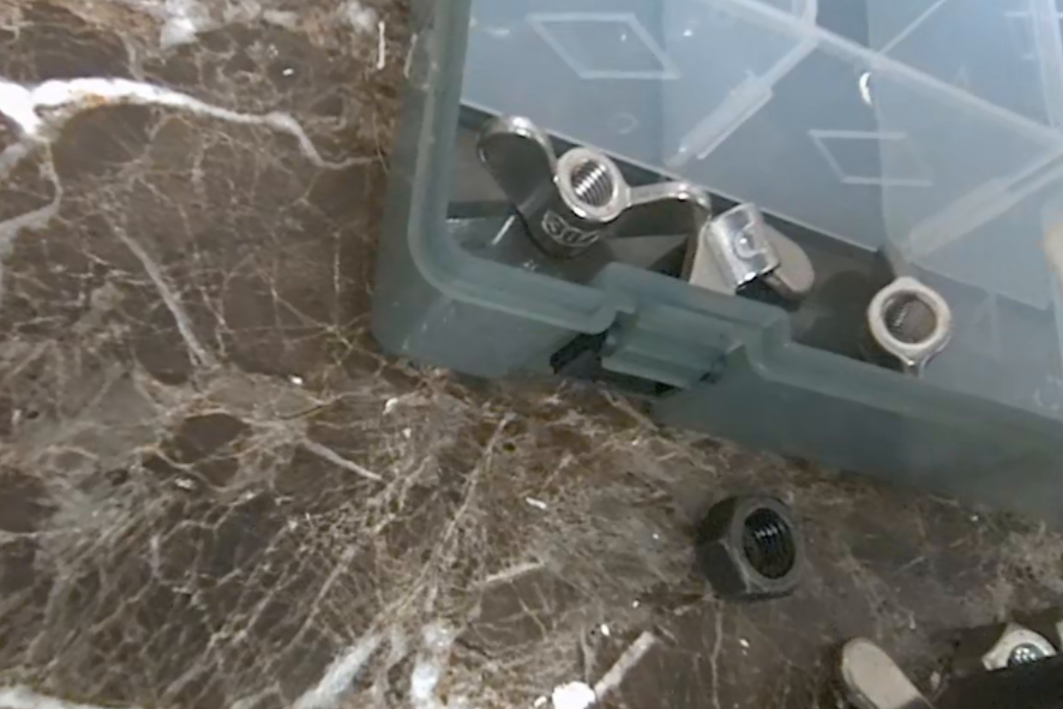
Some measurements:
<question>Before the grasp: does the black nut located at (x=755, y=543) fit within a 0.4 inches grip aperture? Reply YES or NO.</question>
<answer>NO</answer>
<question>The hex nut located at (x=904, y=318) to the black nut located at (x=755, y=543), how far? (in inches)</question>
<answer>About 2.7 inches</answer>
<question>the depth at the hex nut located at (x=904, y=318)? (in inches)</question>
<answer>About 9.3 inches</answer>
